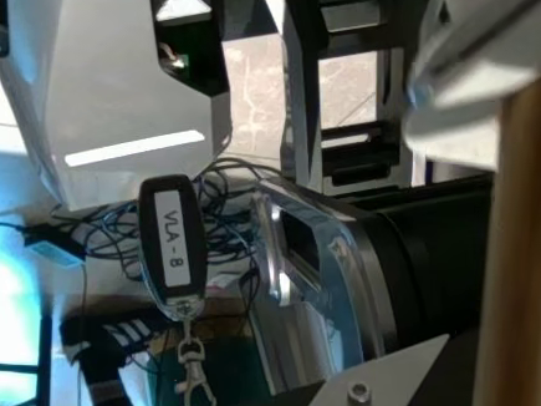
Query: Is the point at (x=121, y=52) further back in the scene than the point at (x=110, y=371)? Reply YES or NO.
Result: NO.
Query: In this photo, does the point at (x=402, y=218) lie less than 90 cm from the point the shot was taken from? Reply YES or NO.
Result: YES.
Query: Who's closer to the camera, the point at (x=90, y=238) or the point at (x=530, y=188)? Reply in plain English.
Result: The nearer one is the point at (x=530, y=188).
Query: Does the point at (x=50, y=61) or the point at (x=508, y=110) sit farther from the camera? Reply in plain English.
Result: the point at (x=50, y=61)
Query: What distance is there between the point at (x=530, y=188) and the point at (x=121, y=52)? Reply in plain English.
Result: Best guess: 53.9 cm.
